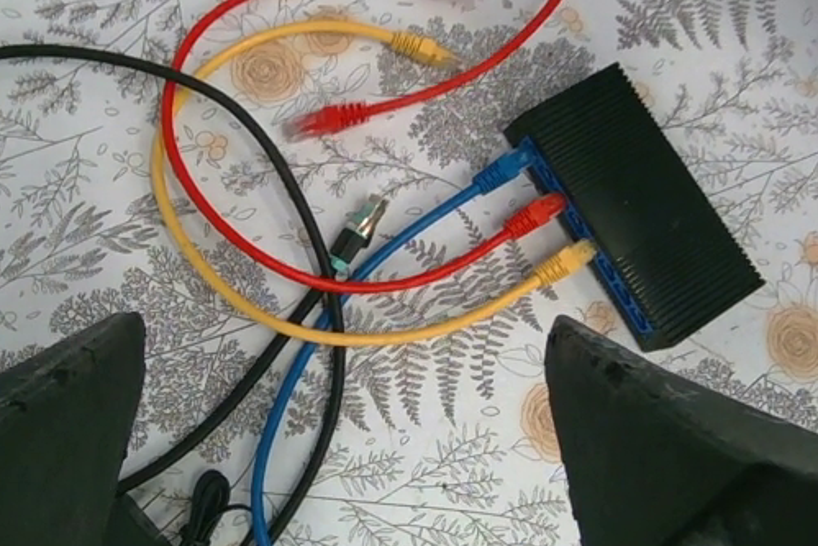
The horizontal offset in the image from the tool tip to the red plug at column 536, row 213 is 98 millimetres right.
The gripper's remaining advance to be level with the red plug at column 536, row 213 is 161 millimetres.
